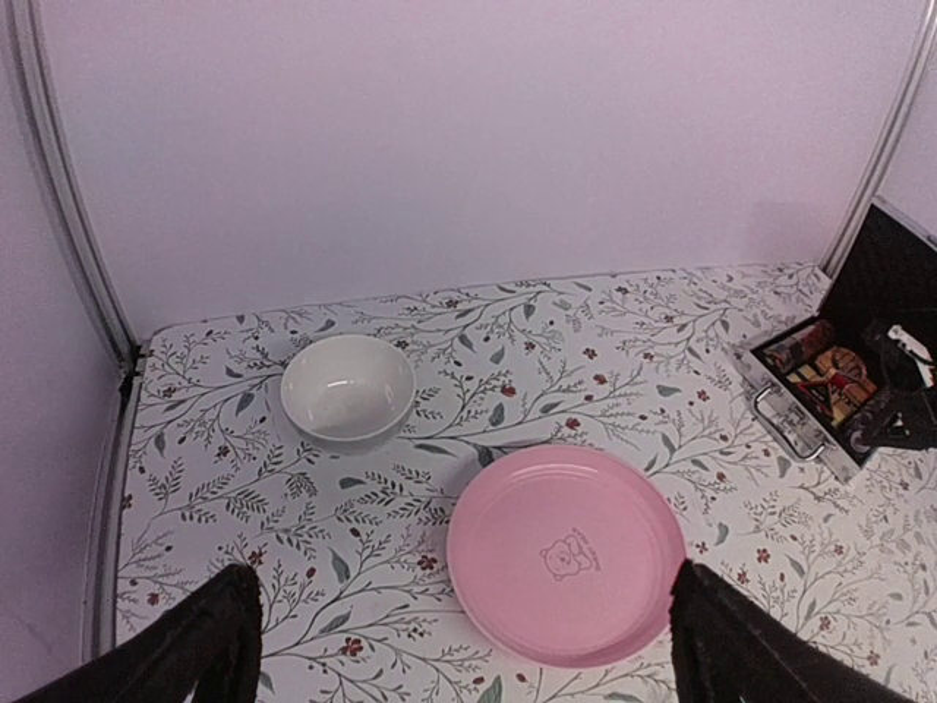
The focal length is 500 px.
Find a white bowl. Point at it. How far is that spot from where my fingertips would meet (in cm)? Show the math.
Where the fingertips would meet: at (465, 597), depth ≈ 9.4 cm
White bowl: at (349, 384), depth ≈ 45.6 cm
Forward = object depth - fingertip depth = 45.6 - 9.4 = 36.2 cm
Right of the fingertips ≈ -10.7 cm
Down from the fingertips ≈ -1.5 cm
Straight-line distance = √(forward² + right² + down²) = √(36.2² + (-10.7)² + (-1.5)²) = 37.8 cm
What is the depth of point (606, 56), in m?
0.450
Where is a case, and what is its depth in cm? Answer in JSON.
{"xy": [886, 281], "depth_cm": 48.4}
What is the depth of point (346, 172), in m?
0.473
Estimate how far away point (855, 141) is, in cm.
61.6
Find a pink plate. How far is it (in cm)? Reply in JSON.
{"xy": [567, 552], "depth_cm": 37.7}
